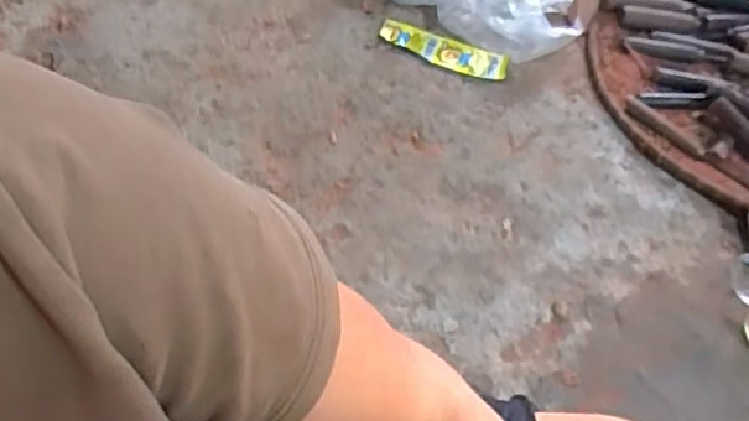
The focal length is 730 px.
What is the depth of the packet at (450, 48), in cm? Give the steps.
Edge pixels: (379, 31), (507, 74)
Real size ≈ 18.5 cm
Size in pixels = √((507 − 379)² + (74 − 31)²) = 135 px
Distance = focal length × real size / size in pixels = 730 × 18.5 / 135 = 100.0 cm
